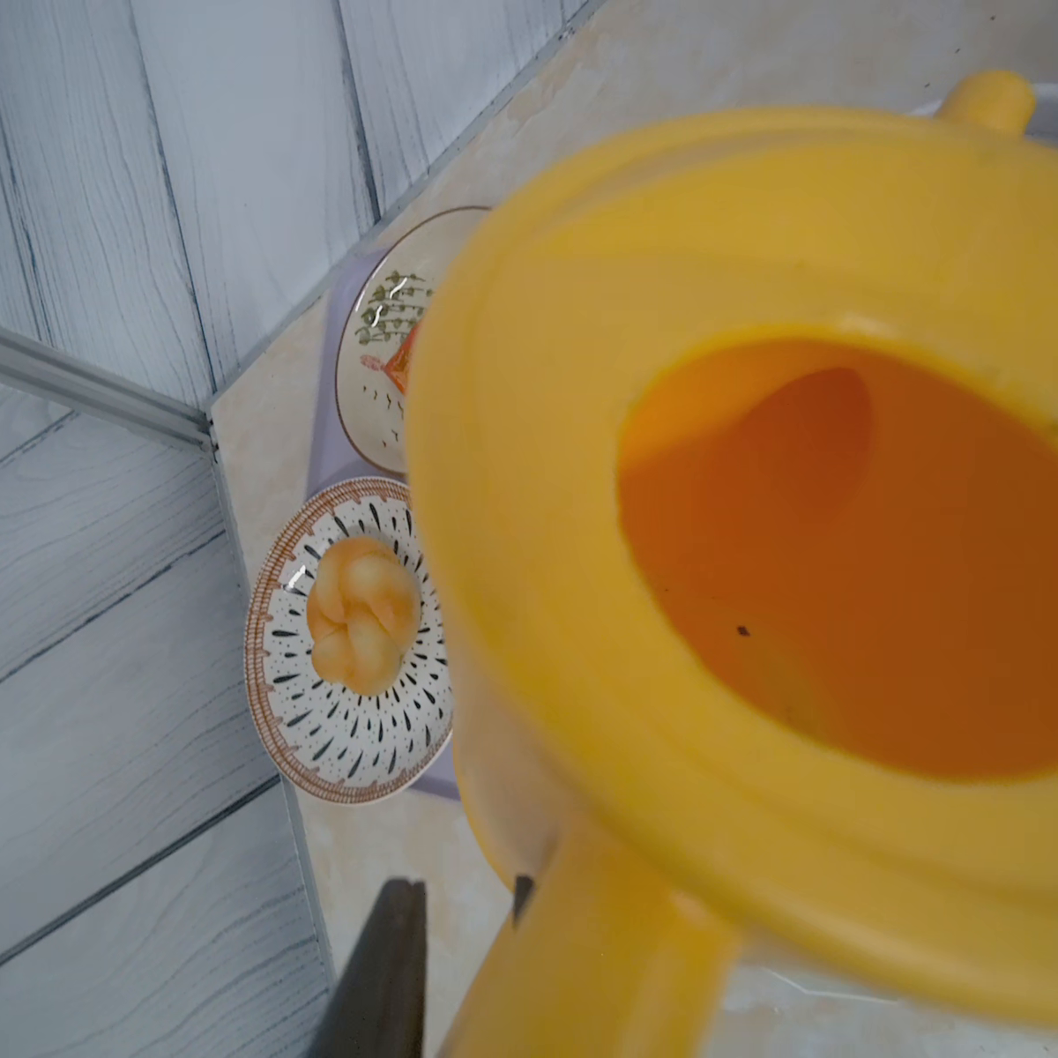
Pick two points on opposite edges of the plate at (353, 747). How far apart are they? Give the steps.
True size ≈ 20.1 cm
Opposite edges: (320, 492), (366, 801)
Size in the image = √((366 − 320)² + (801 − 492)²) = 312 px
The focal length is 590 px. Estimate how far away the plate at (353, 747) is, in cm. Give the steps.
Distance = focal length × true size / size in the image = 590 × 20.1 / 312 = 38.0 cm
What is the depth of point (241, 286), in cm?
52.1
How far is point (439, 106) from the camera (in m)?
0.45
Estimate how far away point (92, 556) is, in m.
0.47
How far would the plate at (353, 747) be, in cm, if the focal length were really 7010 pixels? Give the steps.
Distance = focal length × true size / size in the image = 7010 × 20.1 / 312 = 451.6 cm
